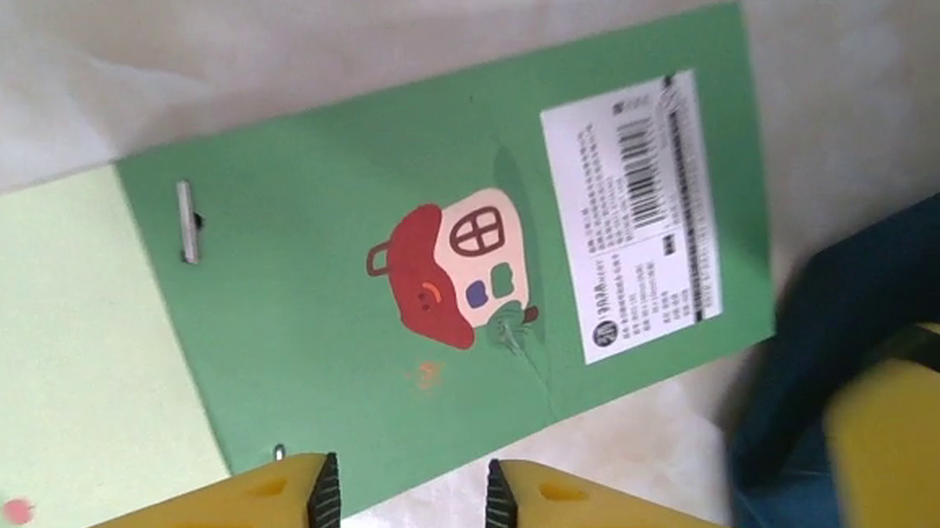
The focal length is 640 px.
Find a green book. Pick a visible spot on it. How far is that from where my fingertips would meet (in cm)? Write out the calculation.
Where the fingertips would meet: at (415, 488), depth ≈ 9.4 cm
Green book: at (450, 261), depth ≈ 14.3 cm
Forward = object depth − fingertip depth = 14.3 − 9.4 = 4.9 cm
Right of the fingertips ≈ 0.8 cm
Down from the fingertips ≈ -3.3 cm
Distance = √(forward² + right² + down²) = √(4.9² + 0.8² + (-3.3)²) = 6.0 cm
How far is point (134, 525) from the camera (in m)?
0.069
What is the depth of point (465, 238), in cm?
14.3
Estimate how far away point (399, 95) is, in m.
0.134
